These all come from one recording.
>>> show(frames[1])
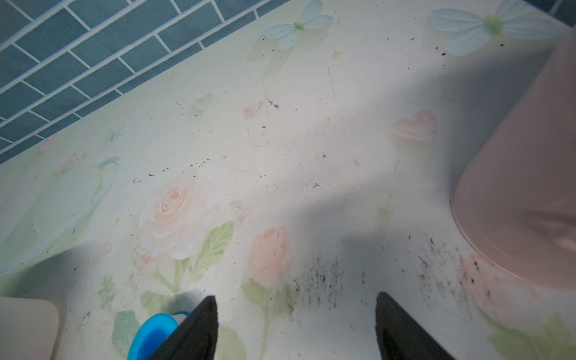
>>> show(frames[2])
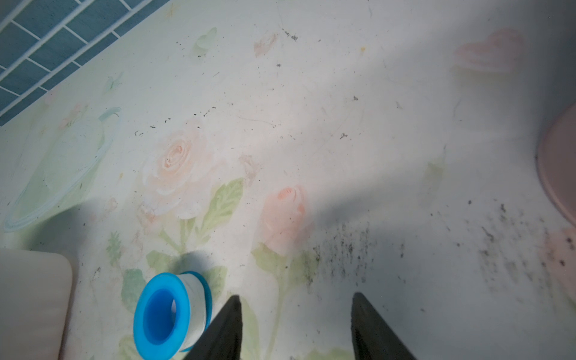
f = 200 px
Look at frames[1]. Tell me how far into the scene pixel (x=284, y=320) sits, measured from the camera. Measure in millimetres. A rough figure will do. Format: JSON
{"value_mm": 162}
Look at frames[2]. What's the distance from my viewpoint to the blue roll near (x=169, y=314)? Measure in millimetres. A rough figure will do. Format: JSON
{"value_mm": 163}
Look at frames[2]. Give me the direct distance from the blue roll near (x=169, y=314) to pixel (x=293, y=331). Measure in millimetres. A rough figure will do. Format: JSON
{"value_mm": 104}
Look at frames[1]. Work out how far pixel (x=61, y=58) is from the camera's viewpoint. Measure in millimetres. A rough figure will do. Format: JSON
{"value_mm": 393}
